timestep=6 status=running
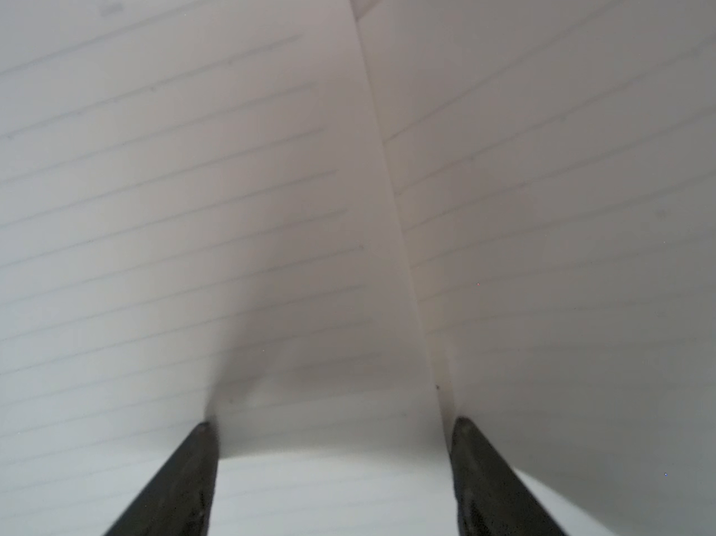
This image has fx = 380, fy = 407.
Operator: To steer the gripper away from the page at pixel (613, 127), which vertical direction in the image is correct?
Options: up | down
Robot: down
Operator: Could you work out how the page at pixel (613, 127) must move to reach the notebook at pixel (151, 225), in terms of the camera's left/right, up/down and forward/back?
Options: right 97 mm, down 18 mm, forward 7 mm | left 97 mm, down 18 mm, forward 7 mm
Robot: left 97 mm, down 18 mm, forward 7 mm
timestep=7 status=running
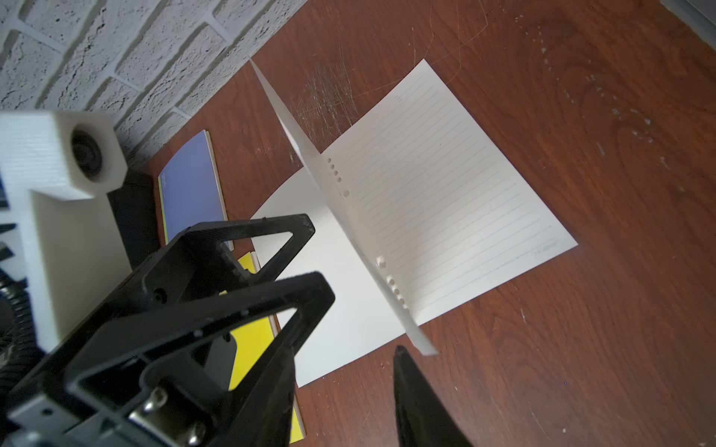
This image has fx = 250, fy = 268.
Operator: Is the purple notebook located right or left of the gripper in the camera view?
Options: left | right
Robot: left
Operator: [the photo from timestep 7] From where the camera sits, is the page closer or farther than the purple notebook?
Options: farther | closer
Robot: closer
